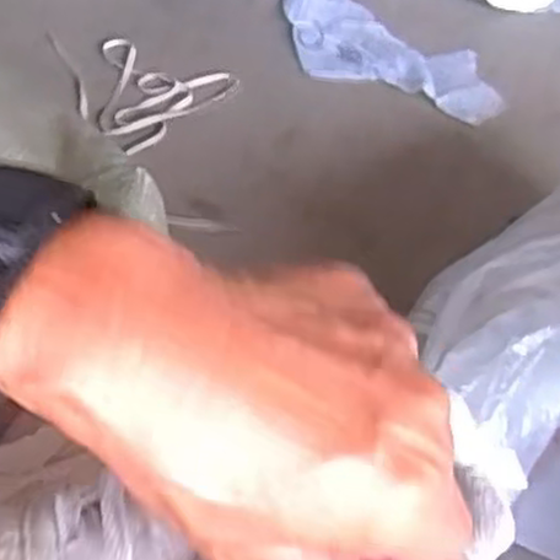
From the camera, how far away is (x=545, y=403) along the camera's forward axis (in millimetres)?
518

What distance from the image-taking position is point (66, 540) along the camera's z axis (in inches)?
10.67

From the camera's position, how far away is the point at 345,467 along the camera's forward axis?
8.31 inches

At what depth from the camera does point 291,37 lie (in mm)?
1032

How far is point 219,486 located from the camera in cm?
20.5

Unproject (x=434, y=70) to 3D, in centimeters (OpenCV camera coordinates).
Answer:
(16.7, -22.8, 95.9)

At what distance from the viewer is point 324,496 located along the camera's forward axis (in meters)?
0.211

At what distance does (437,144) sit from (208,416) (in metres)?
0.742

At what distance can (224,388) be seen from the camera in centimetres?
20.6

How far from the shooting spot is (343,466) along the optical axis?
211 millimetres

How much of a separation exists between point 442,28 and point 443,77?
0.121 m

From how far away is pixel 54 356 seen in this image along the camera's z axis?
0.193 m

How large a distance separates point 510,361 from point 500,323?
0.046m

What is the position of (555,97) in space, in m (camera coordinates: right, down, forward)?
(0.288, -0.192, 0.931)

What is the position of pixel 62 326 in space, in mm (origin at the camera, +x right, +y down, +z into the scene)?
(-47, 9, 194)
